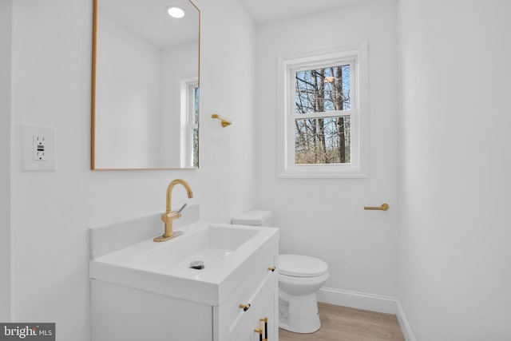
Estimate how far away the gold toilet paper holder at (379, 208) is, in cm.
202.7
